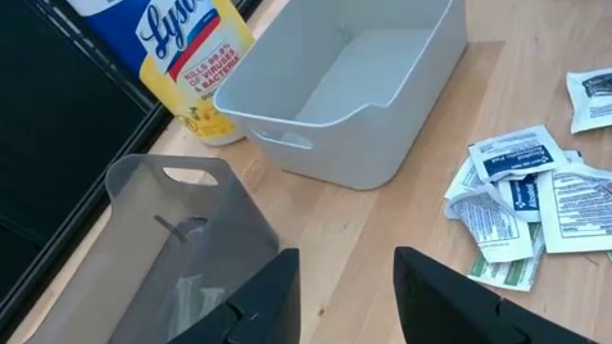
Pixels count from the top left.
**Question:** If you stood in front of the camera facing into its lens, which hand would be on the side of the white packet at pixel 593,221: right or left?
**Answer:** left

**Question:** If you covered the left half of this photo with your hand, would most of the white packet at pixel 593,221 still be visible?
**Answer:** yes

